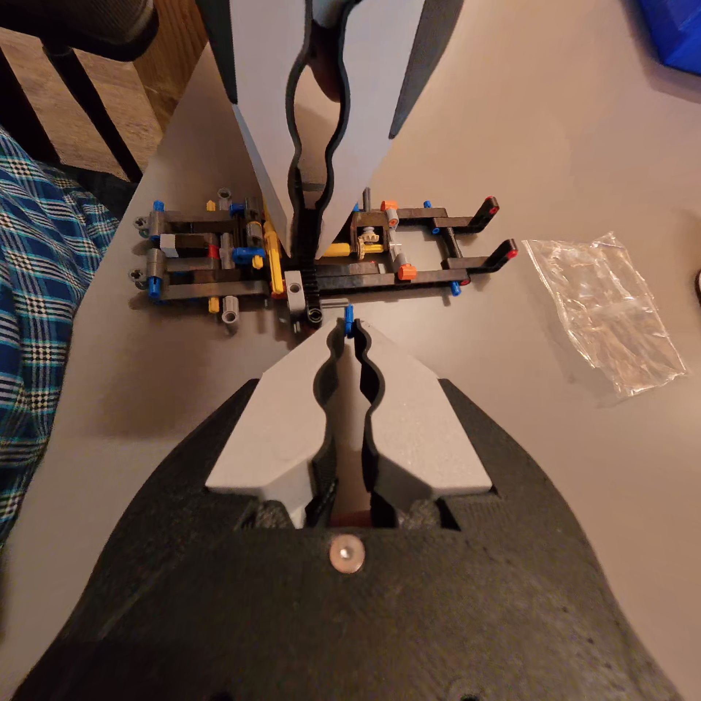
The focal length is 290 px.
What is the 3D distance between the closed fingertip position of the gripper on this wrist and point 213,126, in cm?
16.9

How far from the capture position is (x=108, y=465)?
12.8 cm

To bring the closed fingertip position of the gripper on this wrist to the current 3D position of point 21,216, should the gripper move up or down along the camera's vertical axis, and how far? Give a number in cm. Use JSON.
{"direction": "up", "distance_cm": 4.8}

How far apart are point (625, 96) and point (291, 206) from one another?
38.6 centimetres

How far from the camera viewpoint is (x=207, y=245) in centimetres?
15.7

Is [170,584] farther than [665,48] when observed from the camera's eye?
No

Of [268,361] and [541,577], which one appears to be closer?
[541,577]

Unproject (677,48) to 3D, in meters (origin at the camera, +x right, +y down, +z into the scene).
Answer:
(0.340, -0.315, 0.306)

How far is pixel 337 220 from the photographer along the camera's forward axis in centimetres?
14.3

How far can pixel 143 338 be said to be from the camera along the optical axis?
0.148 m

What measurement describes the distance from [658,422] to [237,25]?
28.5 cm

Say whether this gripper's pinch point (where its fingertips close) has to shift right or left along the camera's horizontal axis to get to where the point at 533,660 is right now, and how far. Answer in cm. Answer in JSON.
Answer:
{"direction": "right", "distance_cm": 2.4}

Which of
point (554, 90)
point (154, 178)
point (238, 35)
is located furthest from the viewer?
point (554, 90)

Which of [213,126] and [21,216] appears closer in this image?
[21,216]

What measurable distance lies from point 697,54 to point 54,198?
1.966 ft

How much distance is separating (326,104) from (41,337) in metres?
0.234

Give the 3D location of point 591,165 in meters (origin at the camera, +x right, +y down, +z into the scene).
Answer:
(0.204, -0.156, 0.249)

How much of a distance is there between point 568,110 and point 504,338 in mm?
252

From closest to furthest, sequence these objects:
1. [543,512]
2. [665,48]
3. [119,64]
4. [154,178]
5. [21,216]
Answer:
1. [543,512]
2. [21,216]
3. [154,178]
4. [665,48]
5. [119,64]

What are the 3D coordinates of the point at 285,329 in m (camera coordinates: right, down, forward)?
(-0.036, -0.012, 0.161)

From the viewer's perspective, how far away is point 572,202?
23.0cm

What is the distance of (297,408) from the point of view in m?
0.083

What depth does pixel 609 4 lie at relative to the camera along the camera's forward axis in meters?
0.350

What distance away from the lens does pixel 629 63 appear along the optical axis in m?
0.314

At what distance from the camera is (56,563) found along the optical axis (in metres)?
0.115

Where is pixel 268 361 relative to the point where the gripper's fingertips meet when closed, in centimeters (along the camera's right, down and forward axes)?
(-4.3, 2.1, 0.2)
